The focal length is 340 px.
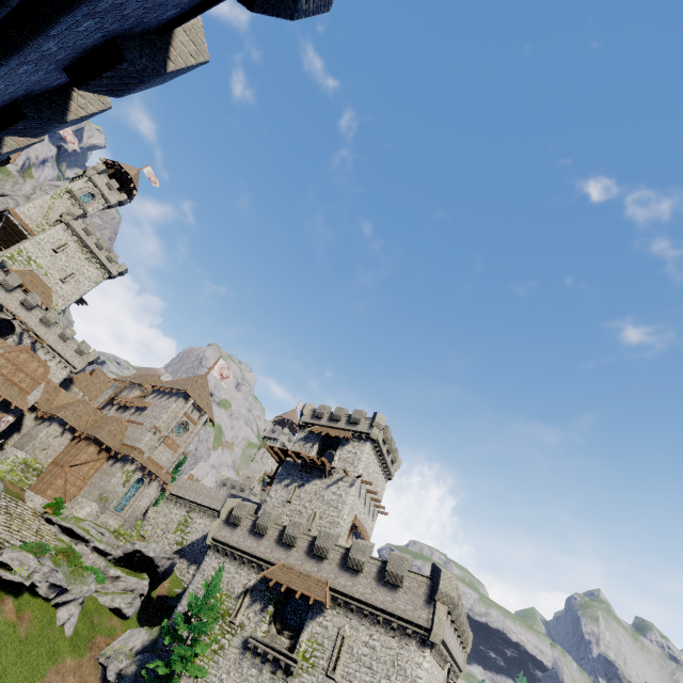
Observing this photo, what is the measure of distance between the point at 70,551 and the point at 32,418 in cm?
1557

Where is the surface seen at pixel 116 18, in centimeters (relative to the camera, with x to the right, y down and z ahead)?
(-263, -378, 399)

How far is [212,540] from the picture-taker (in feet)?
101

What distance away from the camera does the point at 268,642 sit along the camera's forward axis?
23656 mm

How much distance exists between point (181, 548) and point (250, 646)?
88.5 ft

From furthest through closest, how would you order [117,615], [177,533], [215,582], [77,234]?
[77,234], [177,533], [117,615], [215,582]

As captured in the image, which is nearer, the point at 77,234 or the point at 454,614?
the point at 454,614

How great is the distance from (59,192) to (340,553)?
217 ft

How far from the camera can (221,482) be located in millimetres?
74500

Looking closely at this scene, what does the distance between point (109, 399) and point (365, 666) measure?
4173 cm

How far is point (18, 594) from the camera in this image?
75.1 ft

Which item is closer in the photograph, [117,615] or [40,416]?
[117,615]

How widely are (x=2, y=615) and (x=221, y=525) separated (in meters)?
14.3

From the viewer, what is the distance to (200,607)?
23.3m

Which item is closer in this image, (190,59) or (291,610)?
(190,59)

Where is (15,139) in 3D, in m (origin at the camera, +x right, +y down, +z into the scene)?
(-7.94, -4.93, 8.32)

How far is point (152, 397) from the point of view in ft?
145

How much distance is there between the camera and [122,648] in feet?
85.7

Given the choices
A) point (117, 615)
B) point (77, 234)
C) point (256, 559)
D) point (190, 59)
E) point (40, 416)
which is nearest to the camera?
point (190, 59)

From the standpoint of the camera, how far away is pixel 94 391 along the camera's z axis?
59.2 m

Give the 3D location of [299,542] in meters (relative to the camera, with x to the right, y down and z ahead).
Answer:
(-3.48, 16.59, 28.17)

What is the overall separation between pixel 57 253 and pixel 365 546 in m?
59.7

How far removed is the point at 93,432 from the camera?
1455 inches
